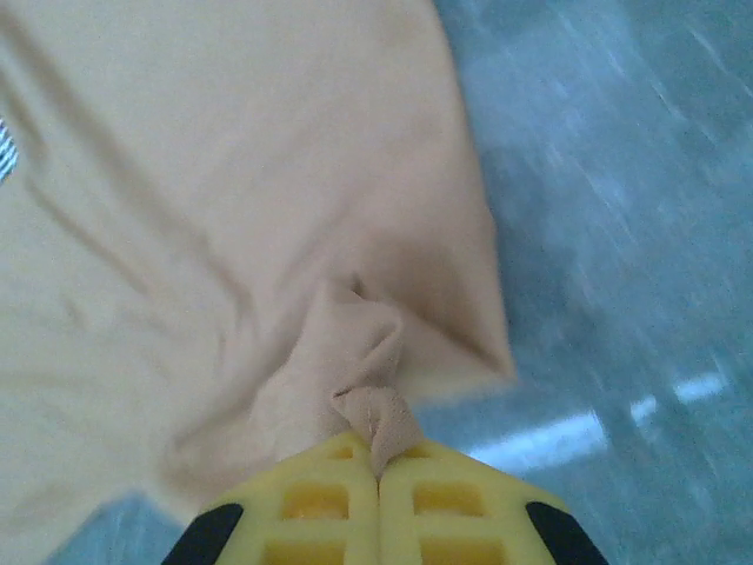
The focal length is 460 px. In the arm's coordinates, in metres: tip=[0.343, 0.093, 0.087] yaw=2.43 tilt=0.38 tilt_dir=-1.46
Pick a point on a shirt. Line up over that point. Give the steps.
Shirt: pixel (212, 177)
Spot straight below the gripper: (437, 345)
Offset right in the picture ≈ -0.086 m
Offset up in the picture ≈ 0.057 m
Picture right, in the arm's axes = (cos(yaw), sin(yaw)) = (cos(2.43), sin(2.43)) = (-0.757, 0.653)
Picture up, in the arm's axes = (-sin(yaw), cos(yaw)) = (-0.653, -0.757)
Move = offset right × picture right + offset up × picture up = -0.086 × (-0.757, 0.653) + 0.057 × (-0.653, -0.757) = (0.028, -0.099) m
Goal = tip + move = (0.343, 0.093) + (0.028, -0.099) = (0.371, -0.006) m
Distance to move = √(0.028² + (-0.099)²) = 0.103 m
Lined up before the move (within 0.02 m)? 0.103 ≥ 0.02, so no
